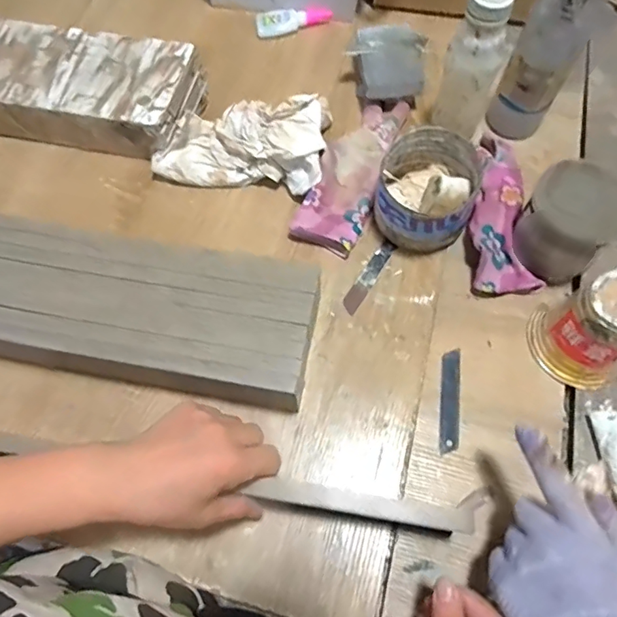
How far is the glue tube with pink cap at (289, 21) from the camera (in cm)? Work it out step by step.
Edges: (255, 27), (332, 12)
Actual span ≈ 10.7 cm
Span in the image = √((332 − 255)² + (27 − 12)²) = 78 px
Focal length ≈ 480 px
Depth = focal length × actual span / span in the image = 480 × 10.7 / 78 = 65.8 cm
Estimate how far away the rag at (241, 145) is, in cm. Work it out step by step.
Edges: (151, 156), (321, 173)
Actual span ≈ 19.7 cm
Span in the image = √((321 − 151)² + (173 − 156)²) = 171 px
Depth = focal length × actual span / span in the image = 480 × 19.7 / 171 = 55.3 cm
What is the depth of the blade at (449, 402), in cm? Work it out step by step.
Edges: (450, 350), (448, 453)
Actual span ≈ 9.6 cm
Span in the image = √((450 − 448)² + (453 − 350)²) = 103 px
Depth = focal length × actual span / span in the image = 480 × 9.6 / 103 = 44.7 cm
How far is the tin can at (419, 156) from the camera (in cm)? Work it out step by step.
Edges: (425, 124), (425, 253)
Actual span ≈ 13.5 cm
Span in the image = 253 − 124 = 129 px
Depth = focal length × actual span / span in the image = 480 × 13.5 / 129 = 50.2 cm
